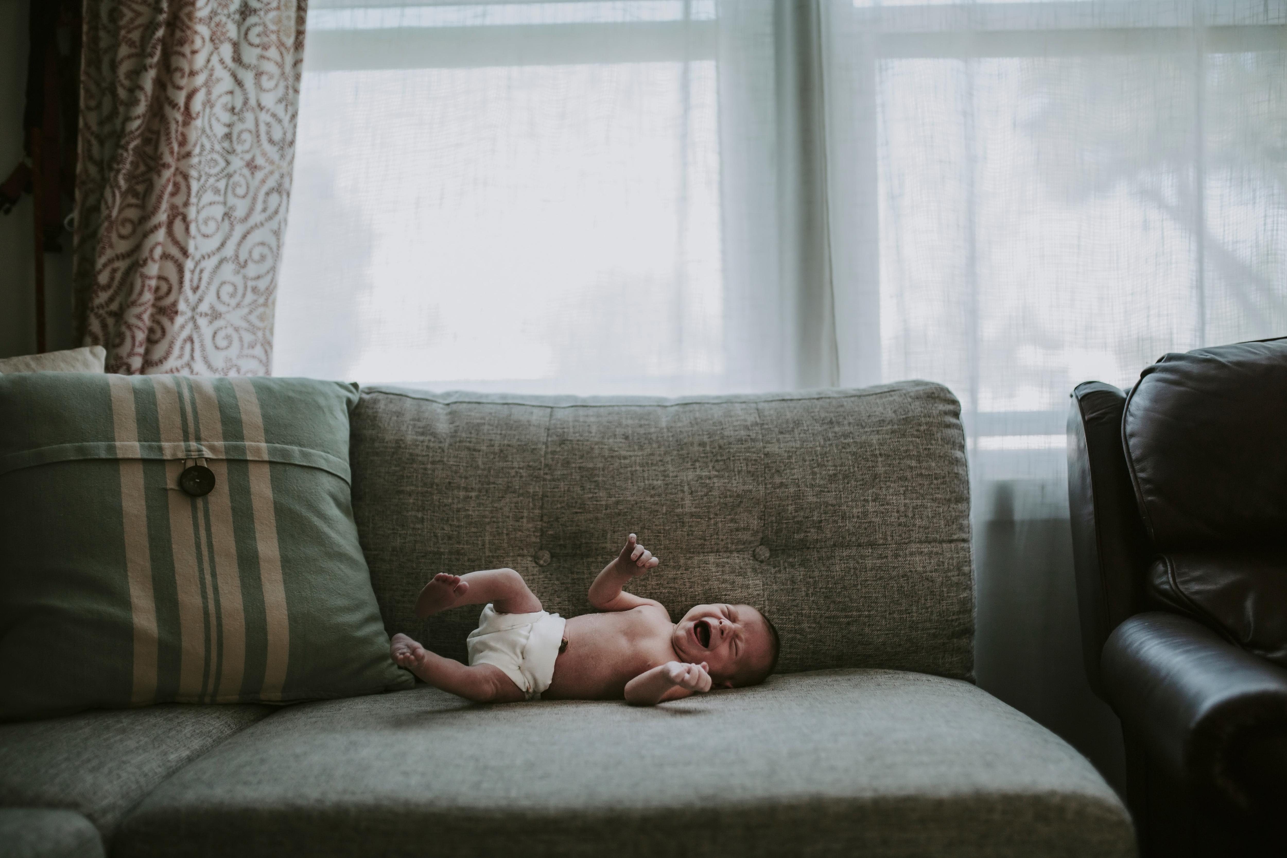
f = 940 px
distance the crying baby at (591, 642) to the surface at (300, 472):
38.6 centimeters
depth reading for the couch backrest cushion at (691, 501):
111.3 centimeters
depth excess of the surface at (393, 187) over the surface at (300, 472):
36.5 centimeters
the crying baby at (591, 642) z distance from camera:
102.1 centimeters
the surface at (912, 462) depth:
111.6 centimeters
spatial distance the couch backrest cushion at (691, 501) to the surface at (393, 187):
71.2 centimeters
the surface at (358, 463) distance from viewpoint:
115.3 centimeters
